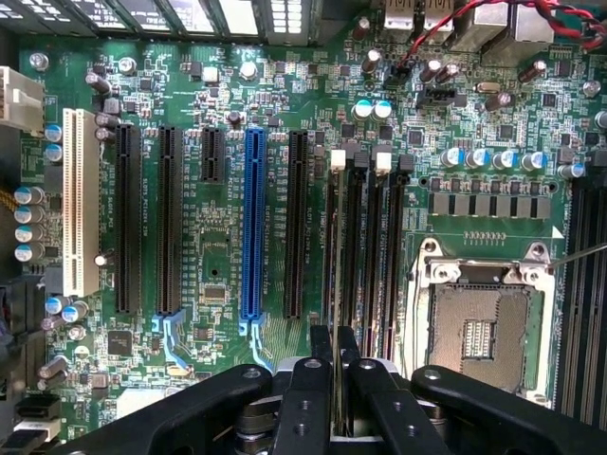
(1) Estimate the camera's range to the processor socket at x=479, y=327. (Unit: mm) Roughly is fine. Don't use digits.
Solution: One hundred ninety millimetres
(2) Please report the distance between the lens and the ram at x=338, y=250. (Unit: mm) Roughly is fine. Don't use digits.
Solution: One hundred eighty-six millimetres
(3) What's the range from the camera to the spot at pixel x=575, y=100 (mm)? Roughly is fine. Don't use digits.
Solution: One hundred eighty-six millimetres
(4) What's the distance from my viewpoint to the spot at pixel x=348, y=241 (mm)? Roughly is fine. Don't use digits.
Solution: One hundred eighty-five millimetres
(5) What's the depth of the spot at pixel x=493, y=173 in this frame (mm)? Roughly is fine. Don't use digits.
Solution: One hundred eighty-seven millimetres
